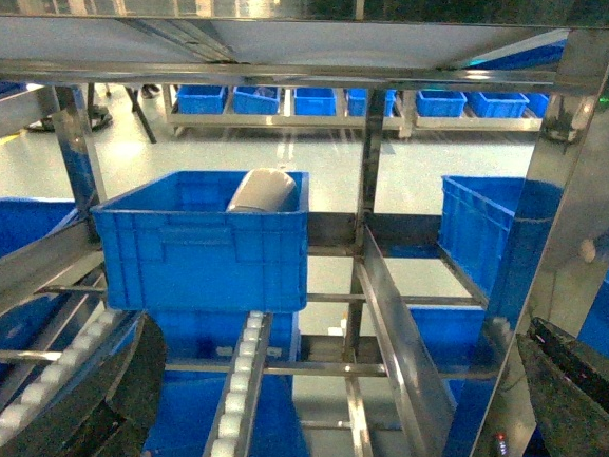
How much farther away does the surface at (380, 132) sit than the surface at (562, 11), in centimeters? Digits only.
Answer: 76.5
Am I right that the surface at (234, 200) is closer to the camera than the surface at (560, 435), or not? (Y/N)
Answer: N
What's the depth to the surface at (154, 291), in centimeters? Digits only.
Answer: 65.6
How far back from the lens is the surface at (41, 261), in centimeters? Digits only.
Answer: 85.2
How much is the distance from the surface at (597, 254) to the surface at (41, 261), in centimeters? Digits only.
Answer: 93.2
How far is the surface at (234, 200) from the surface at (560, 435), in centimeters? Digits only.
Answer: 85.8
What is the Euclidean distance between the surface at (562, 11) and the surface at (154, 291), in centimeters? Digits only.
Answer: 61.9
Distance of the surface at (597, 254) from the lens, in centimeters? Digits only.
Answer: 22.0
